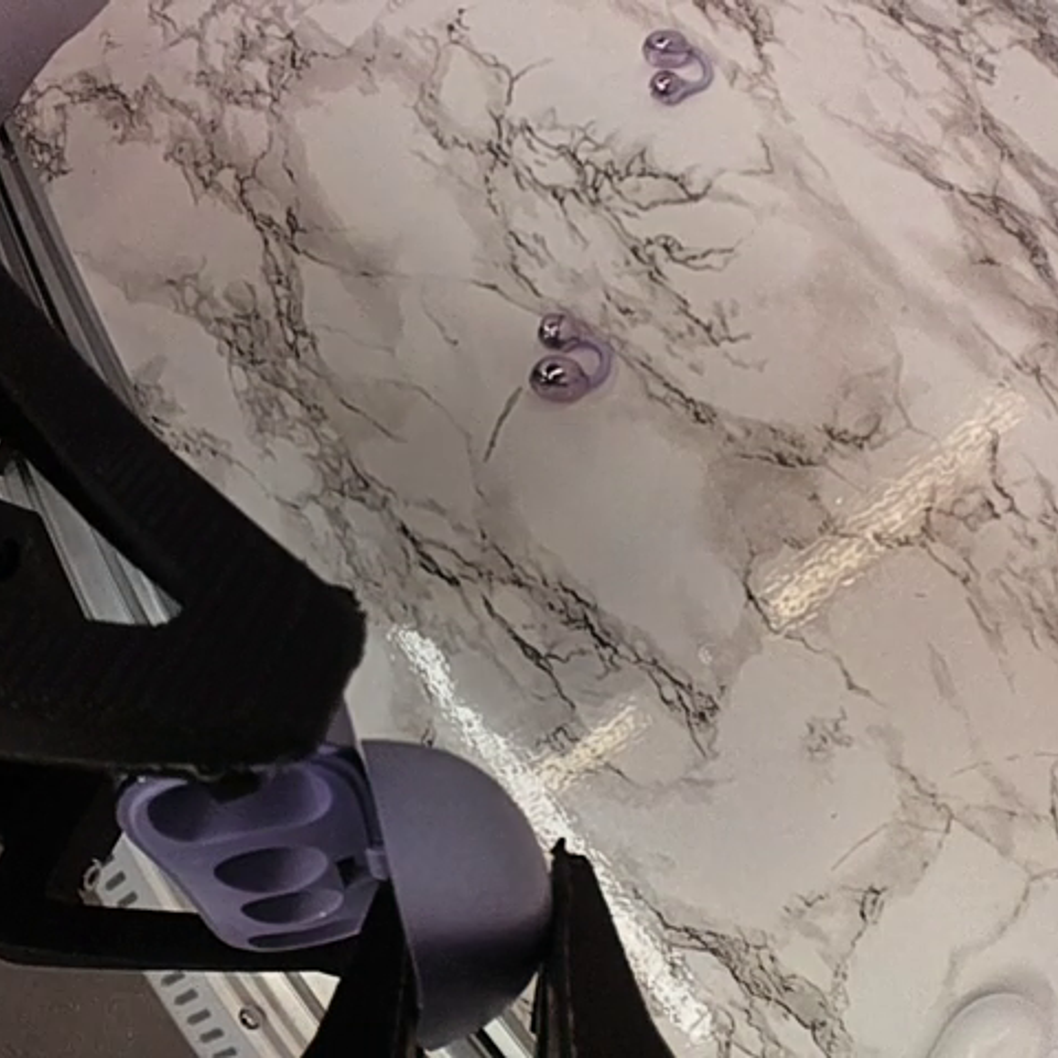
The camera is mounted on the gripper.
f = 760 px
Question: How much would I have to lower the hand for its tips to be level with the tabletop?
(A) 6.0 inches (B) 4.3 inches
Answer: A

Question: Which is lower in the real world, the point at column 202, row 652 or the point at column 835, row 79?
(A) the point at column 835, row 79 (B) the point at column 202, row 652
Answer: A

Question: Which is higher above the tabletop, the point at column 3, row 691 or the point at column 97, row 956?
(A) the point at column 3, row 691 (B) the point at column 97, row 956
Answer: A

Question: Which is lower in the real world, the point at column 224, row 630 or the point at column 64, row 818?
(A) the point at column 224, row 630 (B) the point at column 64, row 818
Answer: B

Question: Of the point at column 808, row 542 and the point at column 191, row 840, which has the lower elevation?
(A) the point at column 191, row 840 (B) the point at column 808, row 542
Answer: B

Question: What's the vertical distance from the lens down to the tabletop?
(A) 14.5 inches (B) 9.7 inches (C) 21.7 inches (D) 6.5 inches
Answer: B

